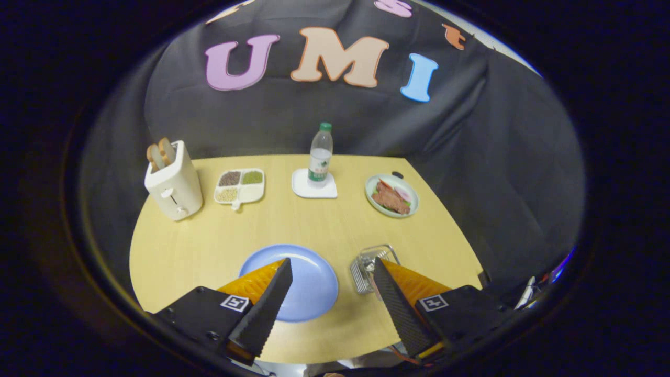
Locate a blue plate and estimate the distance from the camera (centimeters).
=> (314, 282), 31.9 centimeters
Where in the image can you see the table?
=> (210, 246)
